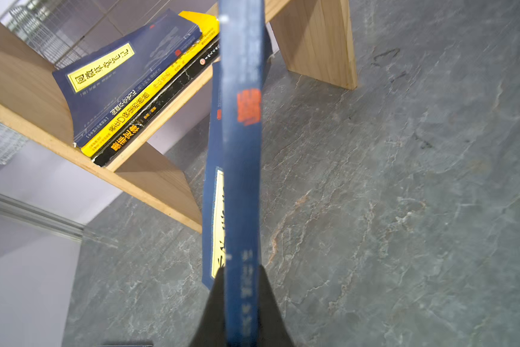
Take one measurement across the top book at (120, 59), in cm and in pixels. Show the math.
Real size ≈ 18.6 cm
Opposite edges: (69, 108), (172, 12)
Size in pixels = √((172 - 69)² + (108 - 12)²) = 141 px
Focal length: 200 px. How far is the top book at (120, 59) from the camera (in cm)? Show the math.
Distance = focal length · real size / size in pixels = 200 · 18.6 / 141 = 26.4 cm
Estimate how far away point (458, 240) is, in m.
0.21
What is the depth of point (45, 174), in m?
0.57
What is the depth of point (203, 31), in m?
0.23
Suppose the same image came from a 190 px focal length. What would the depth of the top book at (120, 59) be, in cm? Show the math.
Distance = focal length · real size / size in pixels = 190 · 18.6 / 141 = 25.1 cm
